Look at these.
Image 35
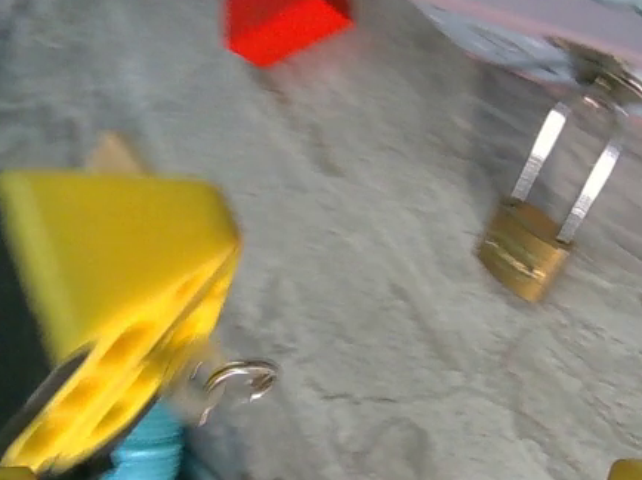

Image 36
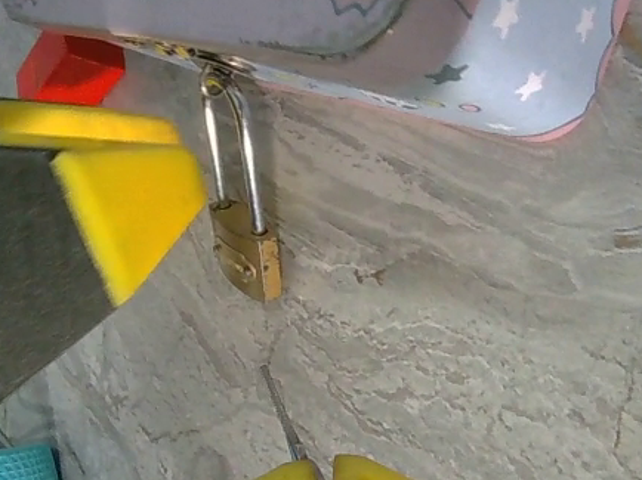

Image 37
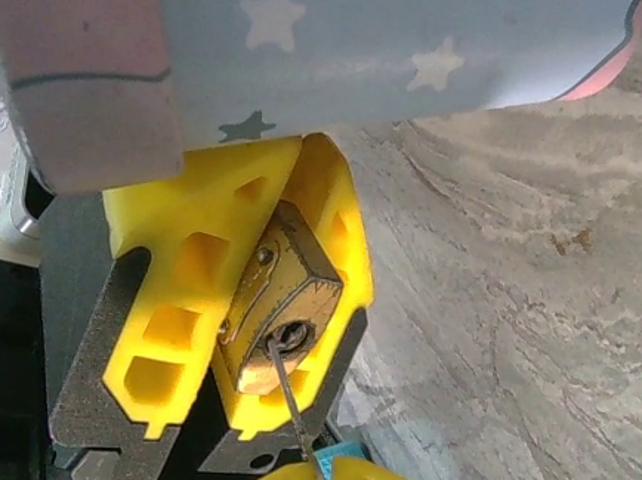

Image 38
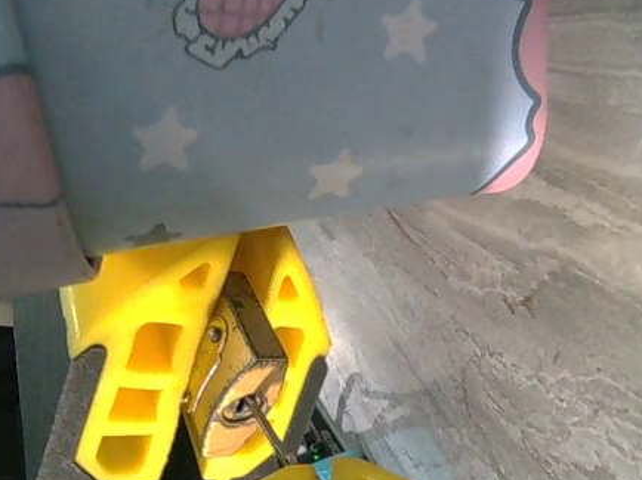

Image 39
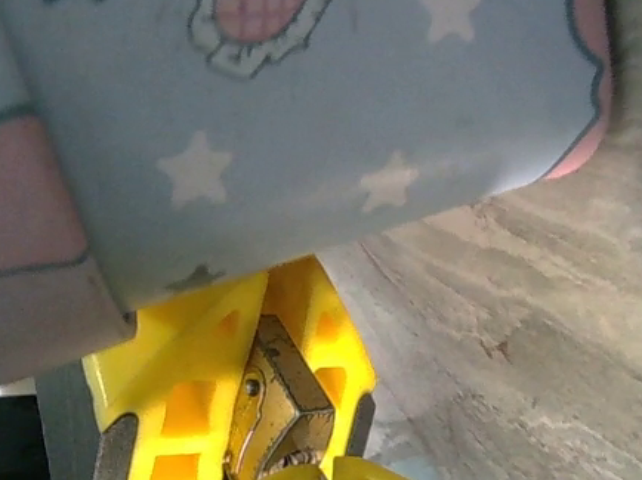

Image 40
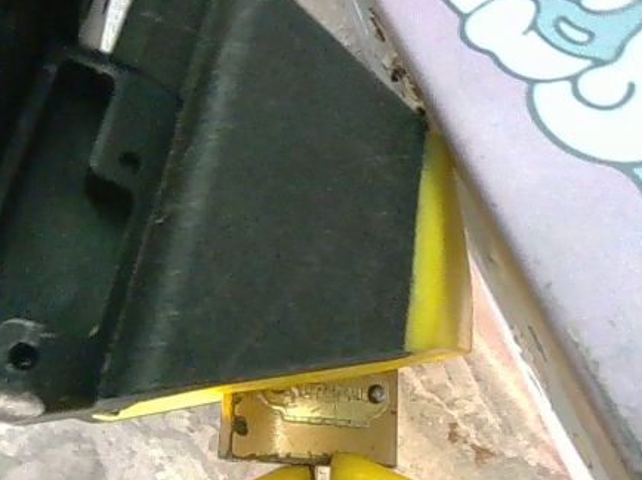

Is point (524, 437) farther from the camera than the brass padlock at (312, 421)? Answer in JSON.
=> {"answer": true}
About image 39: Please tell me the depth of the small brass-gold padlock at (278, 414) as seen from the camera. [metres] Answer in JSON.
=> {"answer_m": 0.097}
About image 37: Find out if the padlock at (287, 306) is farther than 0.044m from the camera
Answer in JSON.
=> {"answer": true}
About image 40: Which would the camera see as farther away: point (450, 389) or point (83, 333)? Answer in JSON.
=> {"answer": "point (450, 389)"}
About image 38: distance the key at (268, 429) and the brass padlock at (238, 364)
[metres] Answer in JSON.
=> {"answer_m": 0.023}
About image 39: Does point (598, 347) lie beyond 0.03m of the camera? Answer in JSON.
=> {"answer": true}
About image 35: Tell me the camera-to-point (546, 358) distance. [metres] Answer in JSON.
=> {"answer_m": 0.202}
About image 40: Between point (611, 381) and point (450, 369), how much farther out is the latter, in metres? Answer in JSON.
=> {"answer_m": 0.078}
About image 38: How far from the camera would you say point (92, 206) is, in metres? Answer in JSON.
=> {"answer_m": 0.070}
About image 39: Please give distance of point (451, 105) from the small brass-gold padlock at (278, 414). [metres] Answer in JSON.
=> {"answer_m": 0.061}
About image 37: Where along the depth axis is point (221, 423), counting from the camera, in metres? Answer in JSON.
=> {"answer_m": 0.124}
